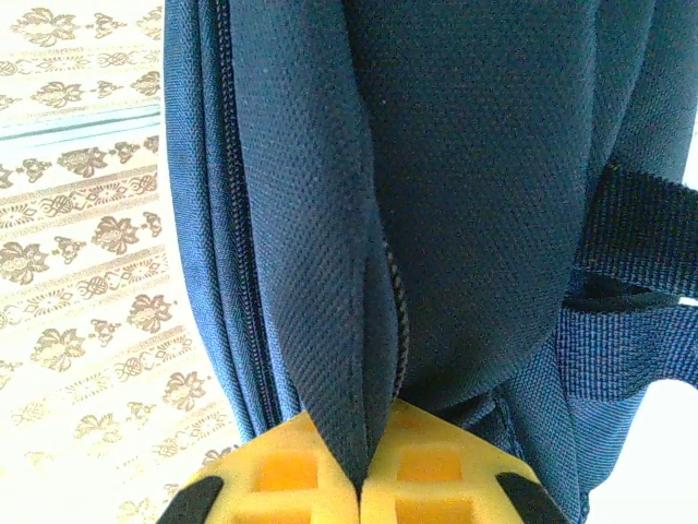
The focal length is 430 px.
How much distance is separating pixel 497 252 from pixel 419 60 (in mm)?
36

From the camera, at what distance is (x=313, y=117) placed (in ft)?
0.201

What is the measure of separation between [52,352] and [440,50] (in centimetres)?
74.2

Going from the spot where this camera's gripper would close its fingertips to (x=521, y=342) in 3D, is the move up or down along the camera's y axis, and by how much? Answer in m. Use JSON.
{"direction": "up", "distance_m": 0.019}

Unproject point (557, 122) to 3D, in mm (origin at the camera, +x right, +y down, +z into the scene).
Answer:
(34, -23, 70)

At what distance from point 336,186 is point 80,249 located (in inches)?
29.39

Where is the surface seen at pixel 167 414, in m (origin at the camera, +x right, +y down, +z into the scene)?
(-0.298, 0.246, 0.681)

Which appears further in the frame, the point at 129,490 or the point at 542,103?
the point at 129,490

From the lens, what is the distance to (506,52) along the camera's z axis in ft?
0.215

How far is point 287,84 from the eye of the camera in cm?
6.3

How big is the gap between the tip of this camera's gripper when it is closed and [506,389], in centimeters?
3.9

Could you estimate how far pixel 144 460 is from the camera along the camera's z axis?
0.651m

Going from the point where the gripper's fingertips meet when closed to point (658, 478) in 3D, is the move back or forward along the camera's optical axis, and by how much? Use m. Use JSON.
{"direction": "forward", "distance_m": 0.169}

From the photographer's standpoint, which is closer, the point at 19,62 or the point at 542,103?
the point at 542,103

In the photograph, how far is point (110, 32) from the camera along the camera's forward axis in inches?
21.36

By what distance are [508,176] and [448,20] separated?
0.087ft

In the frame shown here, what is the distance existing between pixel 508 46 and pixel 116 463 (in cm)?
76.1

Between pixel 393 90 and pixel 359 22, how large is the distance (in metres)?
0.011

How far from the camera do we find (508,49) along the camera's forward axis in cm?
6.5

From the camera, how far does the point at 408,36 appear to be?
64mm

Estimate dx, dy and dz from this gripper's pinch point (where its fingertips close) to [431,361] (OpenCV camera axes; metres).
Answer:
(0.015, -0.015, -0.007)

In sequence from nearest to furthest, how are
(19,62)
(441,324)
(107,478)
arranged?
(441,324), (19,62), (107,478)

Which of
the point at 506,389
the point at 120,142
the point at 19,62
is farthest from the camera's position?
the point at 120,142

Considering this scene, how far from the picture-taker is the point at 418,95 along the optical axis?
67mm

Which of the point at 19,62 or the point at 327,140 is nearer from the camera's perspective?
the point at 327,140

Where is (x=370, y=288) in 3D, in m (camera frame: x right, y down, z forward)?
(0.003, 0.004, 0.064)

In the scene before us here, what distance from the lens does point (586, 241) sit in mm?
101
